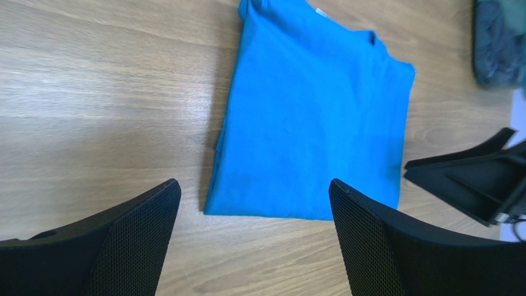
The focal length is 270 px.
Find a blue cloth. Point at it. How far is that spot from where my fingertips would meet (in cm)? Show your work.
Where the fingertips would meet: at (254, 185), depth ≈ 14.9 cm
Blue cloth: at (314, 121), depth ≈ 26.9 cm
Ahead = object depth - fingertip depth = 26.9 - 14.9 = 12.0 cm
Right of the fingertips ≈ 5.6 cm
Down from the fingertips ≈ -4.9 cm
Straight-line distance = √(ahead² + right² + down²) = √(12.0² + 5.6² + (-4.9)²) = 14.1 cm
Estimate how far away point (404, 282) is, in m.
0.070
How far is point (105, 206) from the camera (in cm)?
19.7
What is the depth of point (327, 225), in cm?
32.2
